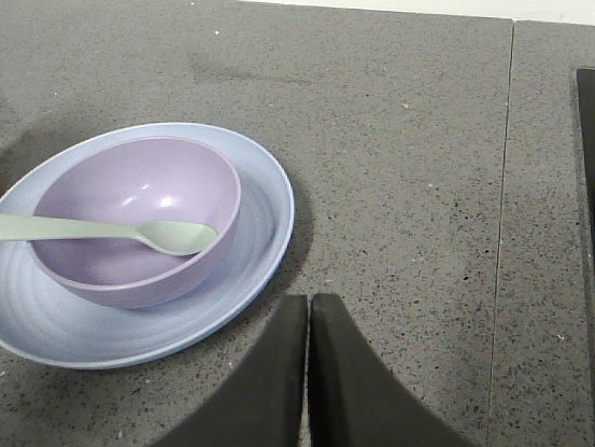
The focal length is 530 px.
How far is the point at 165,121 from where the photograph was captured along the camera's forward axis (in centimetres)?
50.9

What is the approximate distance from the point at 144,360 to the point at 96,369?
0.136 ft

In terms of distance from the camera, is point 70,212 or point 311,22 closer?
point 70,212

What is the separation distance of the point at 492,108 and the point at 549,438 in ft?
0.975

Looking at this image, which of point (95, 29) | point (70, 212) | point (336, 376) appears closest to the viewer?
point (336, 376)

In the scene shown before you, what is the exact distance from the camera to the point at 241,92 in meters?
0.533

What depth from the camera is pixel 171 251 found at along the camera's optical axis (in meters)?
0.357

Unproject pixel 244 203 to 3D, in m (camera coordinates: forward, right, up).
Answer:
(0.404, -0.040, 0.016)

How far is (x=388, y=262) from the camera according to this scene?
36.2cm

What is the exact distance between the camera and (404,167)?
0.429m

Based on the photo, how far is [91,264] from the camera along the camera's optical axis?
35.9cm

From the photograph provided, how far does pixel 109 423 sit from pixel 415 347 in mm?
175

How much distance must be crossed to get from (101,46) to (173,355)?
45.5 centimetres

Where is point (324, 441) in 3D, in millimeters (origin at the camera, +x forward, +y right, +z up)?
(83, 4, -33)

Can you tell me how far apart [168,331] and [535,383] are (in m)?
0.211

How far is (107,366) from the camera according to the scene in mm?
301

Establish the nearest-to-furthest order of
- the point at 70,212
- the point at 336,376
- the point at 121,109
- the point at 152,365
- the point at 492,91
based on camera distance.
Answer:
the point at 336,376 < the point at 152,365 < the point at 70,212 < the point at 492,91 < the point at 121,109

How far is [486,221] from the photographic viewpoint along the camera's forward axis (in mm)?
381

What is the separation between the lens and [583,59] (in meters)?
0.521

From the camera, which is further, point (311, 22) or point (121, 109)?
point (311, 22)

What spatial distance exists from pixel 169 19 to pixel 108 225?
419 millimetres

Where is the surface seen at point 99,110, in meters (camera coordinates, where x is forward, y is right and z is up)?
(0.532, -0.196, 0.112)

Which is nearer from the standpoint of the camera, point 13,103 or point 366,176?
point 366,176
